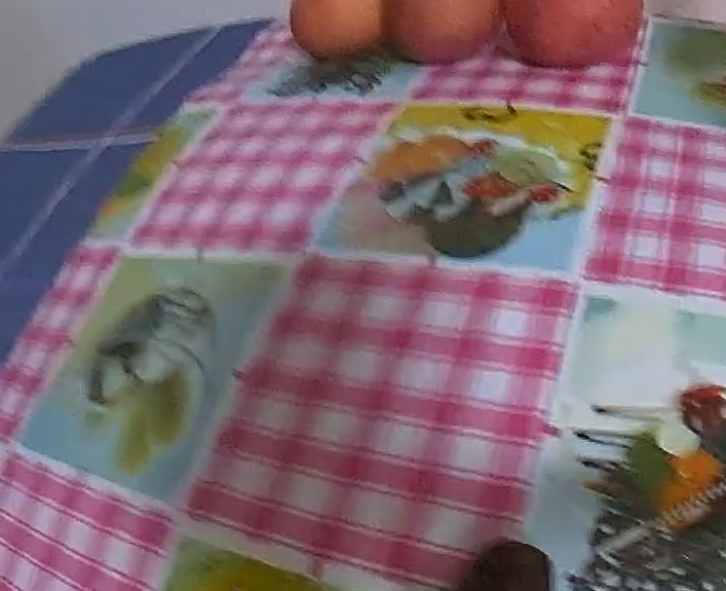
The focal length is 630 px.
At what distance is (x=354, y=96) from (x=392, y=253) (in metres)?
0.149

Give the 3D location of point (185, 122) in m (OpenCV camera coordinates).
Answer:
(-0.128, -0.121, 0.419)

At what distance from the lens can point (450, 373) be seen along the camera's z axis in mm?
229

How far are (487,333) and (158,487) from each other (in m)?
0.144

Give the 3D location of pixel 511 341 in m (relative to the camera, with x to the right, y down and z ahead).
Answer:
(0.055, 0.017, 0.229)

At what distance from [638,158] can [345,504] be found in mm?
203

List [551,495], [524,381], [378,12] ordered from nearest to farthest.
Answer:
[551,495]
[524,381]
[378,12]

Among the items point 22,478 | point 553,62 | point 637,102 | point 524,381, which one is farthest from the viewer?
point 553,62

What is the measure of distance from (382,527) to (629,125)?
0.755 ft

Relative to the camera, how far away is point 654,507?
0.175m

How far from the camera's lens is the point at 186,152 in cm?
39.0

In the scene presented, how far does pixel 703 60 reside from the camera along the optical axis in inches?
12.89

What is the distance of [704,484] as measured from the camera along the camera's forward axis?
0.173m

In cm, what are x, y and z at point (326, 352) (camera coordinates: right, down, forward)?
(-1.5, 2.2, 25.4)

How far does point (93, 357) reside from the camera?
0.984 ft

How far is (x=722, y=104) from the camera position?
0.970 feet

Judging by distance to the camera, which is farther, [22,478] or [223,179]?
[223,179]

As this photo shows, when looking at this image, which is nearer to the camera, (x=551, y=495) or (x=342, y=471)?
(x=551, y=495)

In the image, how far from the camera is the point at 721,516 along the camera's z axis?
0.541 feet

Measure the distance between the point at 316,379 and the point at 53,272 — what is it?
22.0cm

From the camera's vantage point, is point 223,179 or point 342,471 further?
point 223,179

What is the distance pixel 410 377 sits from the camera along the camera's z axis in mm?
234

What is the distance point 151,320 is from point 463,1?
0.803ft
